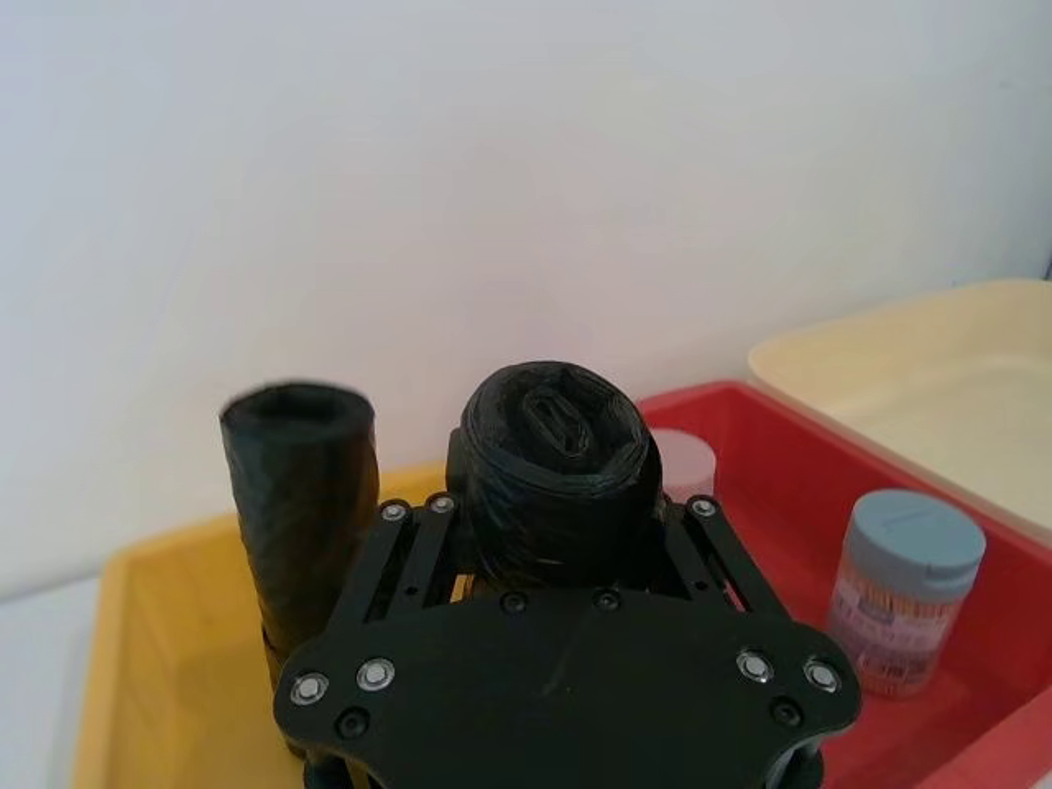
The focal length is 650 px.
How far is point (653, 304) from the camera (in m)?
0.508
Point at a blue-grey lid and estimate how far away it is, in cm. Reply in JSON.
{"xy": [911, 541], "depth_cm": 28.0}
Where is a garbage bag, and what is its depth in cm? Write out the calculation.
Pixel: (561, 461)
Edges: (462, 474), (659, 474)
Size in pixels = 659 - 462 = 197 px
Actual size ≈ 4.5 cm
Distance from the camera = focal length · actual size / size in pixels = 650 · 4.5 / 197 = 14.8 cm
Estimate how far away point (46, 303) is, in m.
0.300
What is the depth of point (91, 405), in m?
0.325
